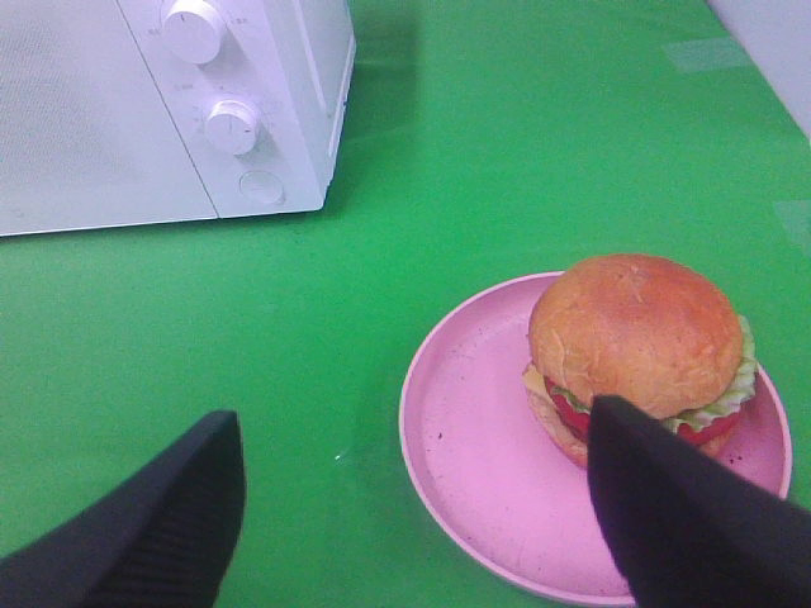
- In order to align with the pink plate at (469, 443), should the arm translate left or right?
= right
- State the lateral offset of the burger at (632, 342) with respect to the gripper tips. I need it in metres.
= 0.110 right
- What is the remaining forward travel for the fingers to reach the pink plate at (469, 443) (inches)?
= 8.7
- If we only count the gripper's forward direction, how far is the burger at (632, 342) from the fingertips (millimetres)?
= 165
